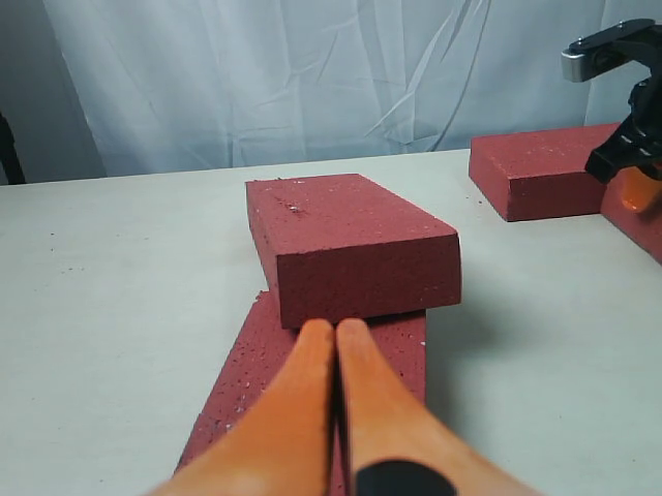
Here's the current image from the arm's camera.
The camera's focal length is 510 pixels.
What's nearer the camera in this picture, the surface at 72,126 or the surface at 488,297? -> The surface at 488,297.
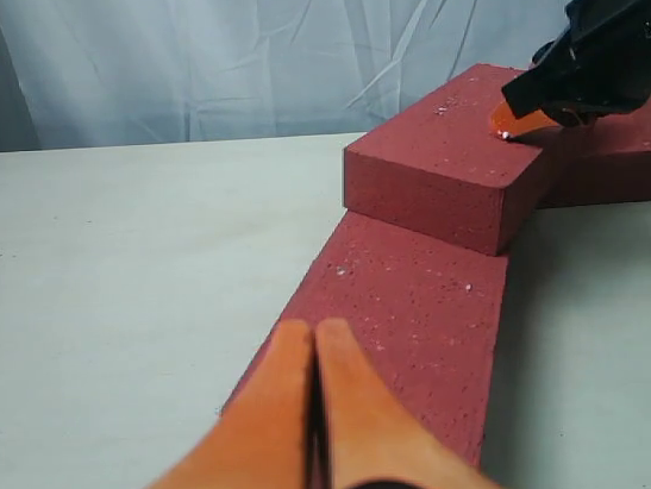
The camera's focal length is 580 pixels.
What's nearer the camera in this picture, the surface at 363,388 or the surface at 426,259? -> The surface at 363,388.
